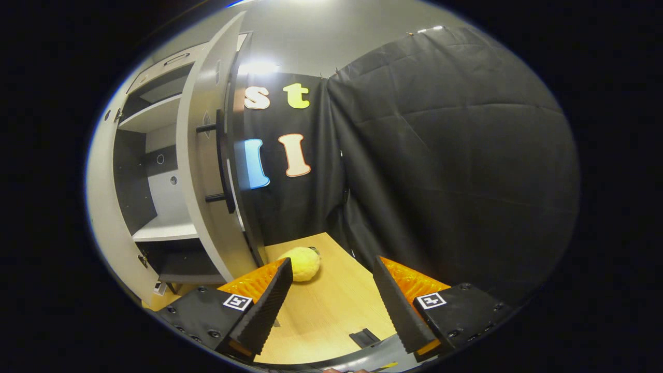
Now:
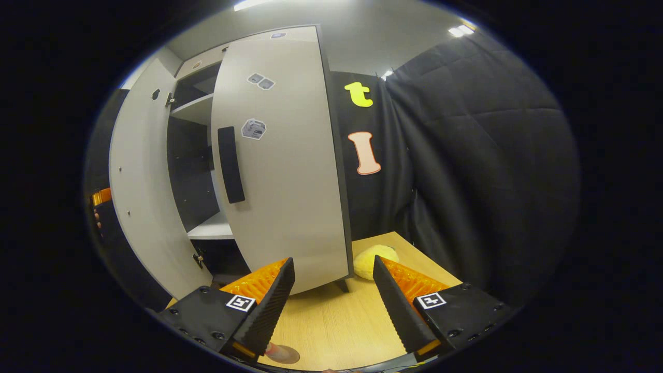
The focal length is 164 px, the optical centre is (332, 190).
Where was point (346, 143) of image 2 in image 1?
[275, 145]
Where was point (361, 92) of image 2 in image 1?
[299, 93]
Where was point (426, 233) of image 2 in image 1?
[360, 233]
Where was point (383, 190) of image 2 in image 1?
[314, 191]
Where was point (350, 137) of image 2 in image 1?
[280, 139]
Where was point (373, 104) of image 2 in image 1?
[310, 105]
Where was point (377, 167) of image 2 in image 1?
[307, 168]
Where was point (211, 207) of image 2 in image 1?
[150, 212]
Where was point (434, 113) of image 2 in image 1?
[367, 114]
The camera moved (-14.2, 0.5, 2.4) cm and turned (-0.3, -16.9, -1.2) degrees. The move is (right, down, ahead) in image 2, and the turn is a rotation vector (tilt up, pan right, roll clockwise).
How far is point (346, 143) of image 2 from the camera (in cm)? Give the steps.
Match in image 1: (275, 145)
Lens distortion: too large to triangulate
Depth ≈ 96.4 cm
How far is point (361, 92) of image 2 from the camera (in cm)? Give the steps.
Match in image 1: (299, 93)
Lens distortion: too large to triangulate
Depth ≈ 102.7 cm
